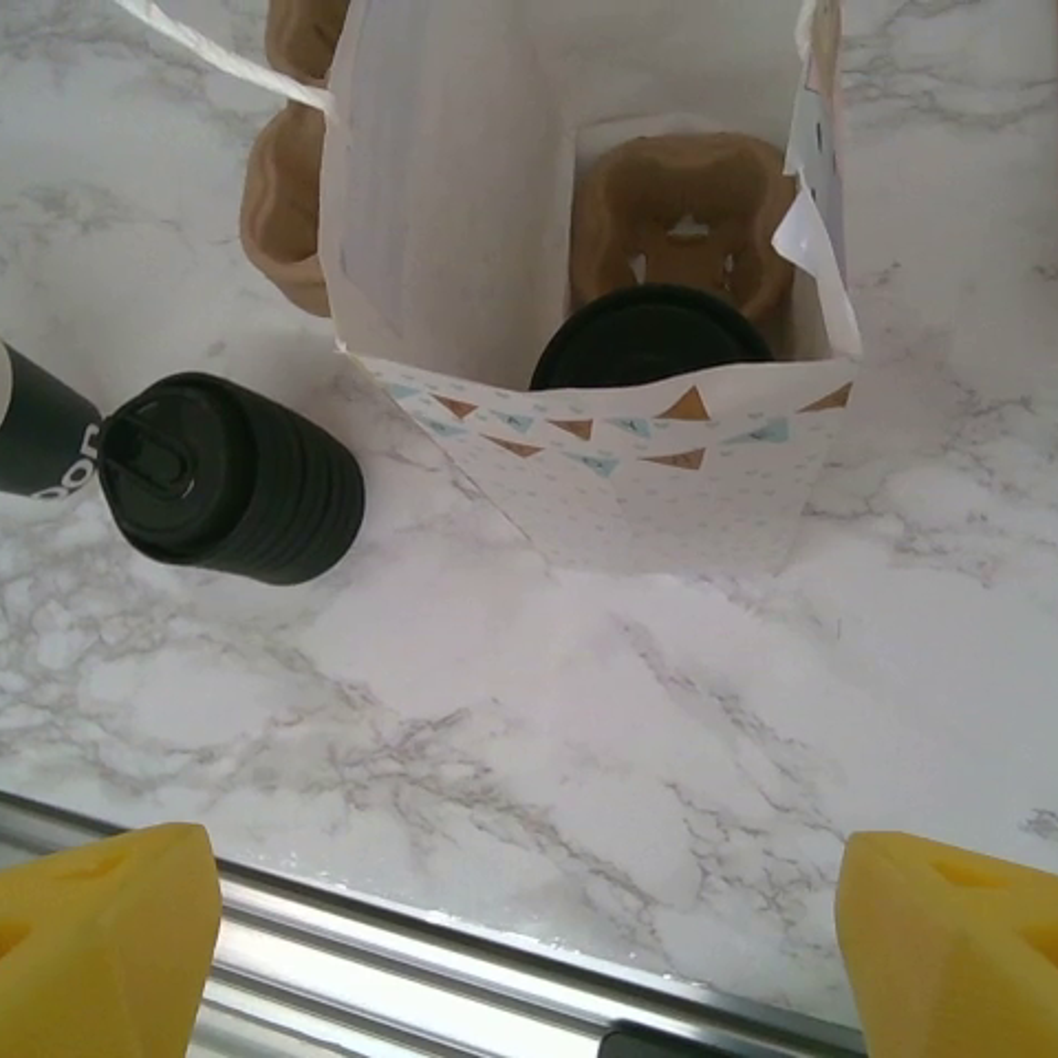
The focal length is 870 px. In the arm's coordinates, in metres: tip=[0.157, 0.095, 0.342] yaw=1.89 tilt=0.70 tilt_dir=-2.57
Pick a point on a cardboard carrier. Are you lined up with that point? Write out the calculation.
Cardboard carrier: at (682, 203)
Going straight down, the gripper lands at: (677, 781)
Error right in the image ≈ 0.015 m
Error up in the image ≈ 0.290 m
Image right, in the arm's axes = (cos(yaw), sin(yaw)) = (cos(1.89), sin(1.89)) = (-0.314, 0.949)
Image up, in the arm's axes = (-sin(yaw), cos(yaw)) = (-0.949, -0.314)
Move = error right × image right + error up × image up = 0.015 × (-0.314, 0.949) + 0.290 × (-0.949, -0.314) = (-0.280, -0.077) m
New position = tip + move = (0.157, 0.095) + (-0.280, -0.077) = (-0.123, 0.018) m
Length of the move = √((-0.280)² + (-0.077)²) = 0.290 m
Lined up (within 0.02 m)? 0.290 ≥ 0.02, so no
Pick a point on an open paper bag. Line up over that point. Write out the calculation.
Open paper bag: at (481, 179)
Going straight down, the gripper lands at: (677, 781)
Error right in the image ≈ -0.054 m
Error up in the image ≈ 0.214 m
Image right, in the arm's axes = (cos(yaw), sin(yaw)) = (cos(1.89), sin(1.89)) = (-0.314, 0.949)
Image up, in the arm's axes = (-sin(yaw), cos(yaw)) = (-0.949, -0.314)
Move = error right × image right + error up × image up = -0.054 × (-0.314, 0.949) + 0.214 × (-0.949, -0.314) = (-0.186, -0.118) m
New position = tip + move = (0.157, 0.095) + (-0.186, -0.118) = (-0.029, -0.023) m
Length of the move = √((-0.186)² + (-0.118)²) = 0.220 m
Already lined up (within 0.02 m)? 0.220 ≥ 0.02, so no
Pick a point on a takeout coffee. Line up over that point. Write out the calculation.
Takeout coffee: at (653, 344)
Going straight down, the gripper lands at: (677, 781)
Error right in the image ≈ 0.005 m (measured parallel to the ground, though from here the point appears left of the landing spot)
Error up in the image ≈ 0.146 m
Image right, in the arm's axes = (cos(yaw), sin(yaw)) = (cos(1.89), sin(1.89)) = (-0.314, 0.949)
Image up, in the arm's axes = (-sin(yaw), cos(yaw)) = (-0.949, -0.314)
Move = error right × image right + error up × image up = 0.005 × (-0.314, 0.949) + 0.146 × (-0.949, -0.314) = (-0.140, -0.041) m
New position = tip + move = (0.157, 0.095) + (-0.140, -0.041) = (0.017, 0.054) m
Length of the move = √((-0.140)² + (-0.041)²) = 0.146 m
Already lined up (within 0.02 m)? 0.146 ≥ 0.02, so no
